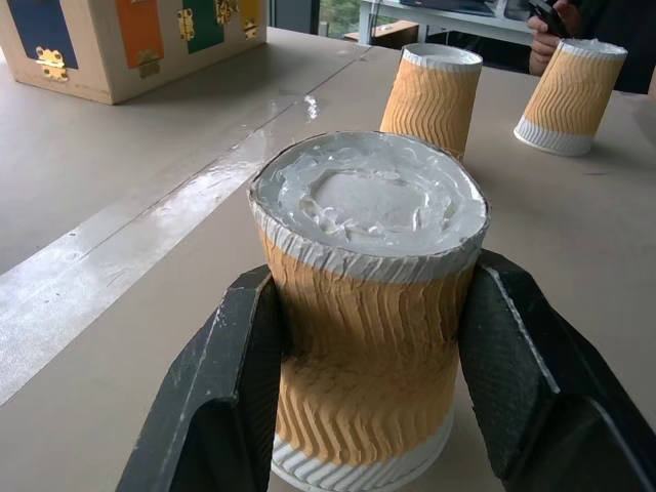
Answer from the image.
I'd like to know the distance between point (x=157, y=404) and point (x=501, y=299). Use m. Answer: That's roughly 0.060m.
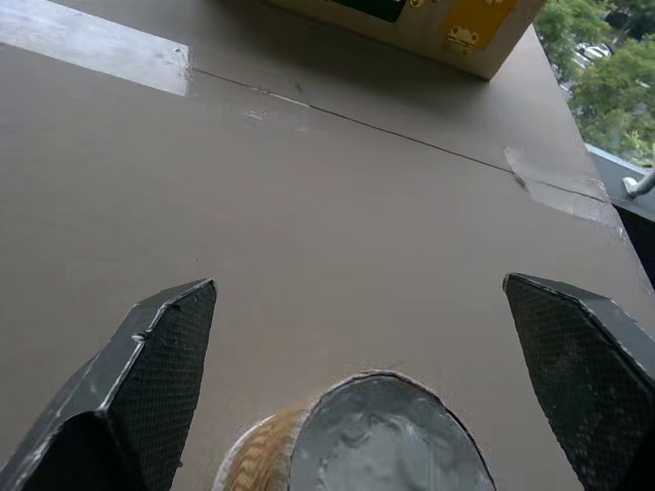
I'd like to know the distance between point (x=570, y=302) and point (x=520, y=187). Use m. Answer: That's roughly 0.278m.
